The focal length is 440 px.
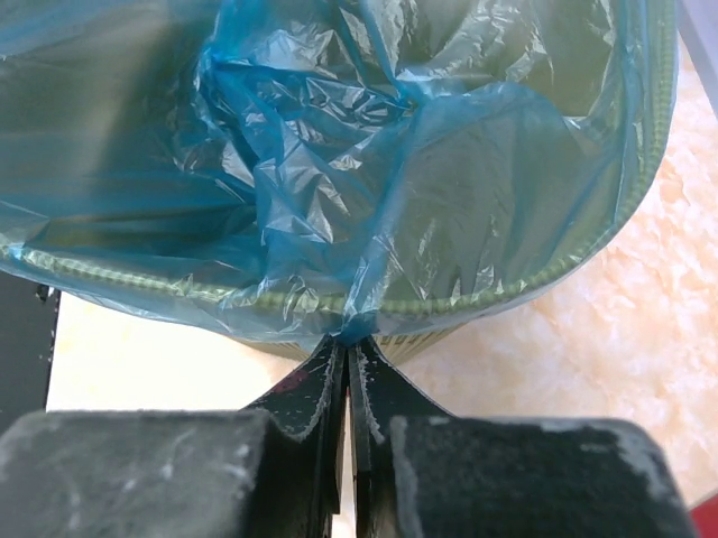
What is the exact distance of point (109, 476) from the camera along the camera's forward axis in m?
0.030

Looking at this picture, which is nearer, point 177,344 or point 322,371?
point 322,371

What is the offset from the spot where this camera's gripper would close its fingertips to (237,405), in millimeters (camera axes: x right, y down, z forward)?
(-103, 96, 236)

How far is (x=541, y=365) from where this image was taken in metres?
0.397

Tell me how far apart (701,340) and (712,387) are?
0.042 meters

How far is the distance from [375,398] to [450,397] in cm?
32.5

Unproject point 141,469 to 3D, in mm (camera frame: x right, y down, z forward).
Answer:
(-15, 14, 31)

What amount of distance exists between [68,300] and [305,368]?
407 millimetres

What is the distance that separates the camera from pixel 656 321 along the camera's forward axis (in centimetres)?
41.0

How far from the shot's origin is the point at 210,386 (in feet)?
1.282

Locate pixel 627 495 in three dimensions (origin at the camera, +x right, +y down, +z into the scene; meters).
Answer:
(0.019, 0.016, 0.030)

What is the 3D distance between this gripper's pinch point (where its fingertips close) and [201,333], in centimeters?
29.5

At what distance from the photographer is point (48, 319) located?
40.7 centimetres

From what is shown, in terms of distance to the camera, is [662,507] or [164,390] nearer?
[662,507]

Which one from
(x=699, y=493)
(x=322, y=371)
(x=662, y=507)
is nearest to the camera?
(x=662, y=507)

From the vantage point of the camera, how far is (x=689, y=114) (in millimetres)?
487

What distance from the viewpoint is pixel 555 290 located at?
0.420 metres

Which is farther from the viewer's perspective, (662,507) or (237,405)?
(237,405)

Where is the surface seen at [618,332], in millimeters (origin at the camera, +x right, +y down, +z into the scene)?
(242, 56, 407)

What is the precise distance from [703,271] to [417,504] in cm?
51.8

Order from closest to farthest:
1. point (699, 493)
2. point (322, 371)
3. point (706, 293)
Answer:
1. point (322, 371)
2. point (699, 493)
3. point (706, 293)

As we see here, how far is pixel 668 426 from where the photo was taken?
38.0 centimetres

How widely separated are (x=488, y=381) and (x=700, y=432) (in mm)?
187

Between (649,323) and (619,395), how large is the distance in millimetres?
76

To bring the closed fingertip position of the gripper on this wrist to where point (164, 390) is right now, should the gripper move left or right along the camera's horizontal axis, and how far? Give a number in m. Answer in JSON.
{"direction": "left", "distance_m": 0.169}

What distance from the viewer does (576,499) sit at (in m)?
0.030

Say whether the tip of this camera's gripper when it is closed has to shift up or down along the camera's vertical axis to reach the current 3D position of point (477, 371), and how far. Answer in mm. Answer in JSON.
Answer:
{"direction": "down", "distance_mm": 69}
